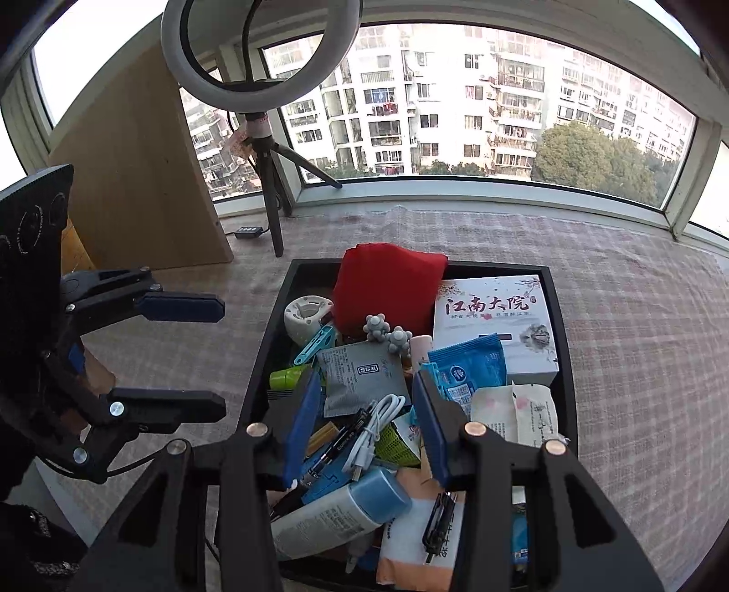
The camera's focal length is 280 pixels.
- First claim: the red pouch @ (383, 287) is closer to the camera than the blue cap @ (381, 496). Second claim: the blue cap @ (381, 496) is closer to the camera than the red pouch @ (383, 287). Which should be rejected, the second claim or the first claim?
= the first claim
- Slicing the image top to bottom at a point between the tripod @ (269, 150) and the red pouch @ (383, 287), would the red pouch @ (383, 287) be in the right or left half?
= right
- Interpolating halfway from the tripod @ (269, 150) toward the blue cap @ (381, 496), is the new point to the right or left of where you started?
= right
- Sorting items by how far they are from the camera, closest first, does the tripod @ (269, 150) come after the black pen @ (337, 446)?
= yes
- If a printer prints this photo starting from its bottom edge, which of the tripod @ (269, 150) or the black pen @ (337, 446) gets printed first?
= the black pen
